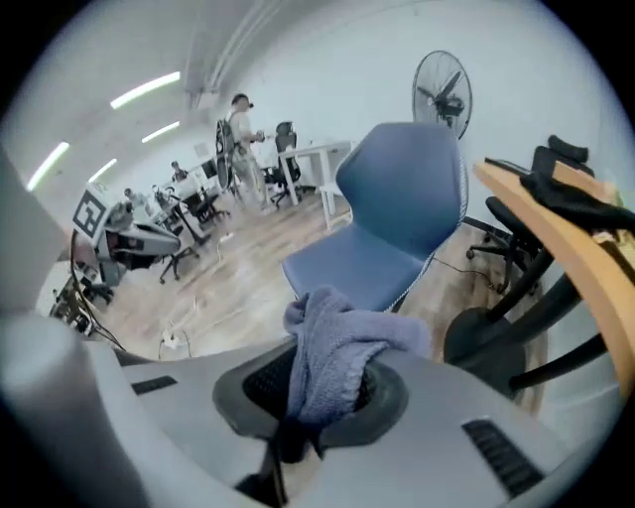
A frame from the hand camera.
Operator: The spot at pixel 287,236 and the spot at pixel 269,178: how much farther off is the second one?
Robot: 63.7 centimetres
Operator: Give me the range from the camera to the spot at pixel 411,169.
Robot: 32.6 centimetres
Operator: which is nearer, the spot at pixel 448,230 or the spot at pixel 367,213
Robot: The spot at pixel 448,230
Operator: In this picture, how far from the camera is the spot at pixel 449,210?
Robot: 26.0 centimetres
